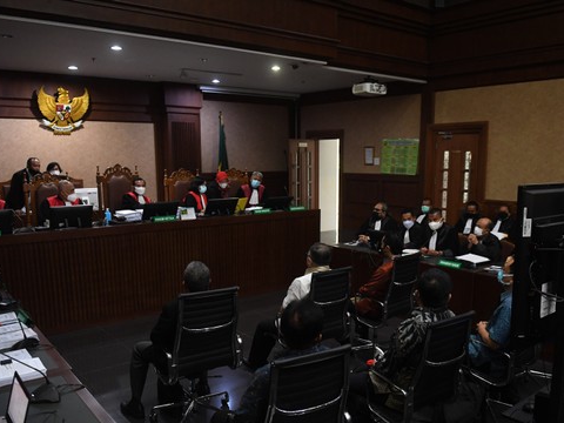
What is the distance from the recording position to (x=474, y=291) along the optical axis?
4.18 metres

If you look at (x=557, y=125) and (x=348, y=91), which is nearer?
(x=557, y=125)

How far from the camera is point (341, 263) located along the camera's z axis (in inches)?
212

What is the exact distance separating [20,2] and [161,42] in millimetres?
1580

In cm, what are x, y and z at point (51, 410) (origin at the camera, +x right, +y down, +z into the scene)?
(-91, 78, 189)

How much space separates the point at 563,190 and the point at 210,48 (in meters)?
4.63

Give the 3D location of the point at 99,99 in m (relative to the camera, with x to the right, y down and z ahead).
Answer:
(-3.11, -1.92, 8.15)

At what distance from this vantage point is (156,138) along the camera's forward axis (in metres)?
8.80

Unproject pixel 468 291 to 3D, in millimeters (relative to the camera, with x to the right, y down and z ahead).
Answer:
(1716, 741, 4234)

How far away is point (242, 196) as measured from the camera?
759 centimetres

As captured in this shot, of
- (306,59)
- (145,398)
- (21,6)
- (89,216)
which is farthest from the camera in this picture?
(306,59)

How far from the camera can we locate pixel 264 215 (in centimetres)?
580

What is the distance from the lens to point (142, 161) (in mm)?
8728

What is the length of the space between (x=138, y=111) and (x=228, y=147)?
6.34 ft

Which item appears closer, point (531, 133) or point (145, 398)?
point (145, 398)

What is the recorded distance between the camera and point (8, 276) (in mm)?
4264

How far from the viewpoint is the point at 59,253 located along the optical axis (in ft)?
14.7

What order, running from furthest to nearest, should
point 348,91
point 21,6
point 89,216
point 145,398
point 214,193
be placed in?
point 348,91
point 214,193
point 89,216
point 21,6
point 145,398

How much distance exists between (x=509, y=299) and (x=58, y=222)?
13.3 ft

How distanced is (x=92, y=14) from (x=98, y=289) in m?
2.58

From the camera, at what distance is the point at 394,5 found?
21.5ft

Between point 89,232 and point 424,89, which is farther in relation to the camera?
point 424,89

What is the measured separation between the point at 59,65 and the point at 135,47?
79.0 inches
